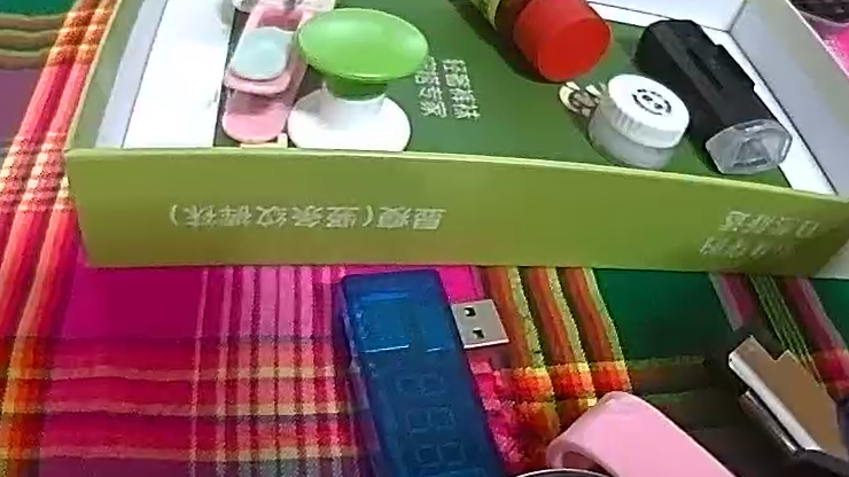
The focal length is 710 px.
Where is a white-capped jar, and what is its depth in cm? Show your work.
Pixel: (636, 123)
Opposite edges: (597, 101), (680, 143)
Size in the image = √((680 − 597)² + (143 − 101)²) = 93 px
Physical size ≈ 2.7 cm
Distance = focal length × physical size / size in the image = 710 × 2.7 / 93 = 20.6 cm
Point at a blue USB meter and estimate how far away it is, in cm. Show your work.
Pixel: (420, 404)
Opposite edges: (355, 412), (475, 384)
Size in the image = √((475 − 355)² + (412 − 384)²) = 123 px
Physical size ≈ 2.3 cm
Distance = focal length × physical size / size in the image = 710 × 2.3 / 123 = 13.3 cm
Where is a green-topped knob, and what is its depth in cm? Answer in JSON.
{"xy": [357, 60], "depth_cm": 15.6}
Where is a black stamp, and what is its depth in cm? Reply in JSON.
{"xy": [710, 94], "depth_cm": 21.1}
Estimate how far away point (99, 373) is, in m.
0.128
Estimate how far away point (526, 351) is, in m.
0.159
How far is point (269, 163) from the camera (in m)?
0.128
